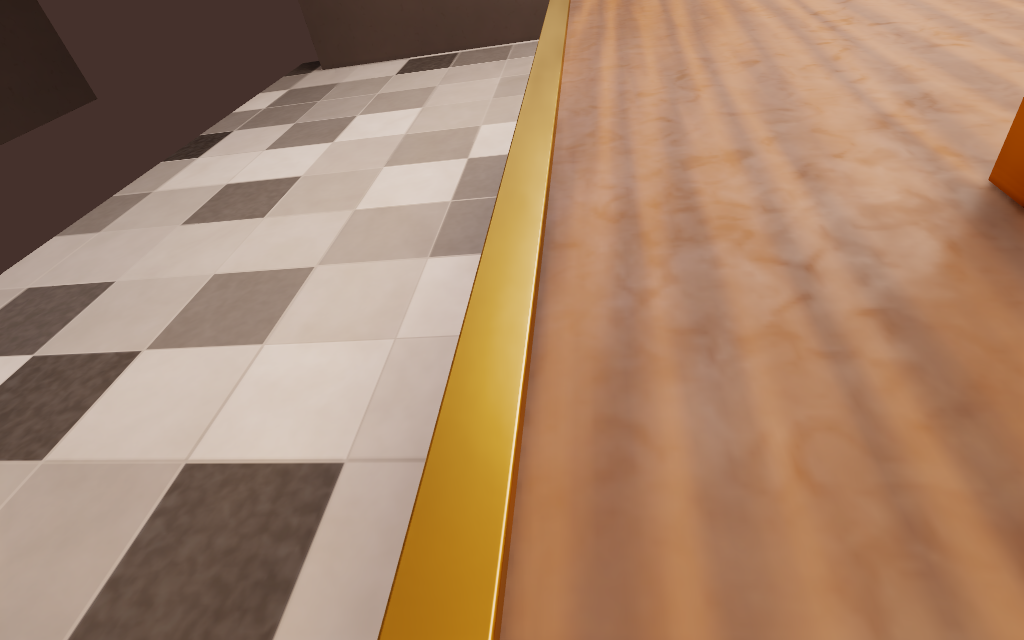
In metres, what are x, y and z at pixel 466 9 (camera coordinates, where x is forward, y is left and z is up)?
(4.806, 0.404, 2.756)

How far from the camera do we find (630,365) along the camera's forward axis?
0.273 m

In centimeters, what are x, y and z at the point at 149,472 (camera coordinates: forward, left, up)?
(155.2, 103.9, -43.7)

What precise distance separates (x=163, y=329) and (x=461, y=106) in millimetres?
2431

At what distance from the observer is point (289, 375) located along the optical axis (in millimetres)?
1790

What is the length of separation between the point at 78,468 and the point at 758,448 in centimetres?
199.7

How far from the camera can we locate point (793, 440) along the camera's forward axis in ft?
0.741

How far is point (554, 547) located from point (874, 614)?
0.345ft

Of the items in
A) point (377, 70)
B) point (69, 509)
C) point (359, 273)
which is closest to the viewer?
point (69, 509)

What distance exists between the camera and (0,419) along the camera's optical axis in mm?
1841

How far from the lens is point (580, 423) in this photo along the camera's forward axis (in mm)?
250

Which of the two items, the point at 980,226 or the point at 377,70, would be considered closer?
the point at 980,226

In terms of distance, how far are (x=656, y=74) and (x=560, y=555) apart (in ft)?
1.904

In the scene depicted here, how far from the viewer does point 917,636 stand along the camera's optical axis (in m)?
0.166

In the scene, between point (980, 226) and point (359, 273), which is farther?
point (359, 273)

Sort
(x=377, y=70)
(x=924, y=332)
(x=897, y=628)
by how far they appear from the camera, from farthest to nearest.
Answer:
(x=377, y=70) → (x=924, y=332) → (x=897, y=628)

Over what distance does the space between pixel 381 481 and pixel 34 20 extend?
6639mm

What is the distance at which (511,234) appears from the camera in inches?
14.66

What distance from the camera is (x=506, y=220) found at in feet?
1.276

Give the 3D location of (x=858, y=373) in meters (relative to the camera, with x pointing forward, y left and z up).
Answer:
(0.248, -0.159, -0.024)

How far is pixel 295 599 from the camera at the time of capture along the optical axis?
1195 mm

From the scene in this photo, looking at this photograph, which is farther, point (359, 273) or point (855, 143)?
point (359, 273)

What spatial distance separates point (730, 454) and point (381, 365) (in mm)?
1621
